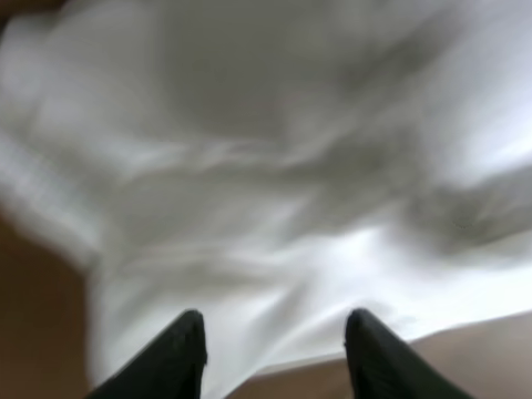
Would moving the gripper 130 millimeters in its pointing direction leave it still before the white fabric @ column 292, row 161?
No
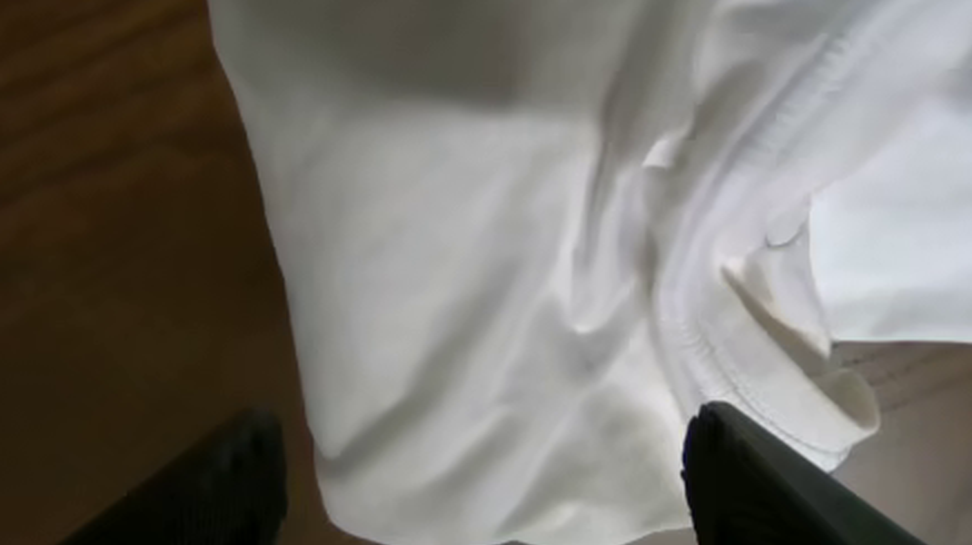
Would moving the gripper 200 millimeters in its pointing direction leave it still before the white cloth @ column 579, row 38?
No
